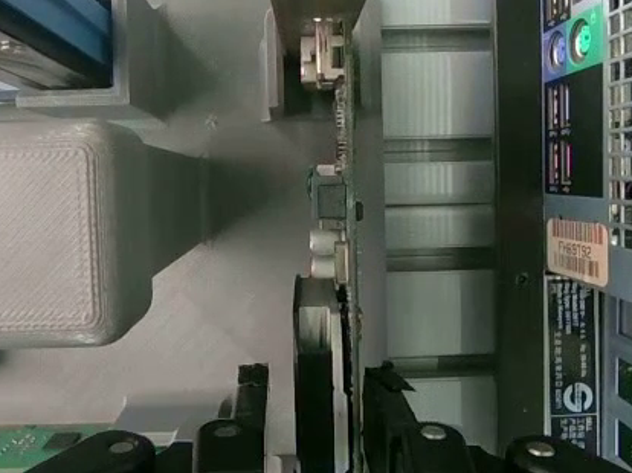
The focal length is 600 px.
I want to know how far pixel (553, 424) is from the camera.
Approximately 8.4 in.
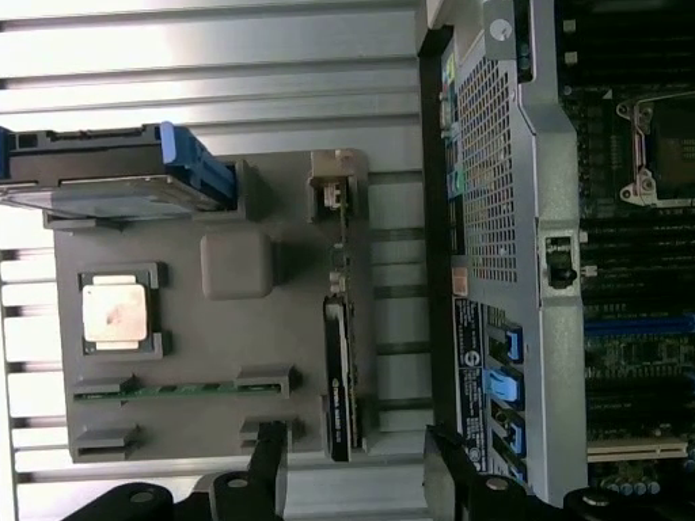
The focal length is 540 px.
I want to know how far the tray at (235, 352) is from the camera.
Approximately 14.5 in.
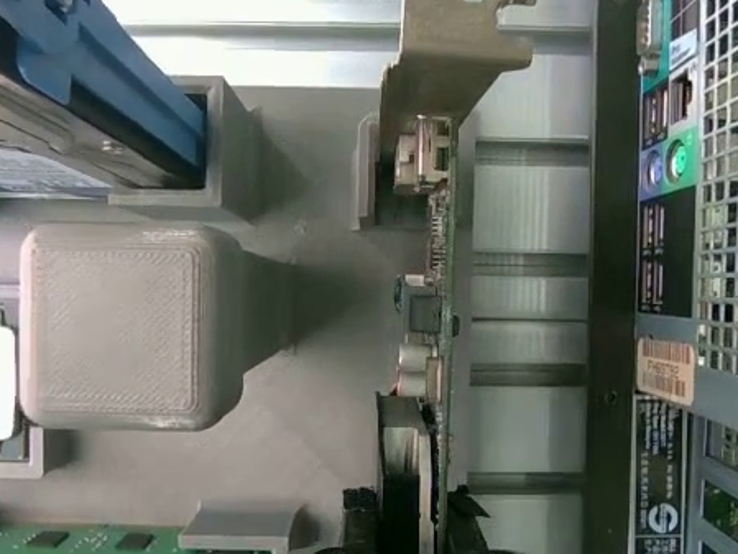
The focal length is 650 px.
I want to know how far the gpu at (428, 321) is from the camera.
Approximately 6.0 in.
